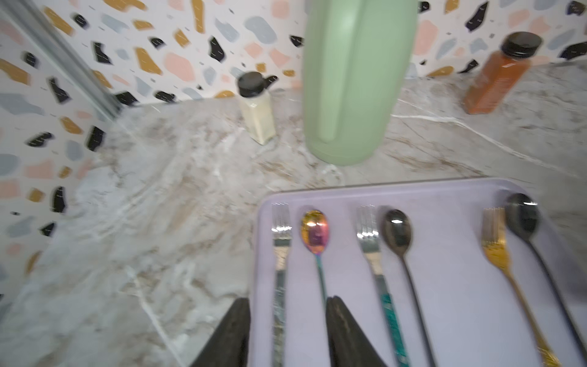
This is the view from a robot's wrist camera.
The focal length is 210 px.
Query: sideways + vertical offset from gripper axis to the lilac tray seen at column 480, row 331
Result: Right 20.4 cm, down 14.1 cm.
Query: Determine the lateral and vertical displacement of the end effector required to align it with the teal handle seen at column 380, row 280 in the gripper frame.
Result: Right 10.9 cm, down 11.9 cm.
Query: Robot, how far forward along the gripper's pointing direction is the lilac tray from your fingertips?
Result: 6.9 cm.
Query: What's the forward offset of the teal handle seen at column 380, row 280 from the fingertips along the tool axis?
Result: 11.3 cm.
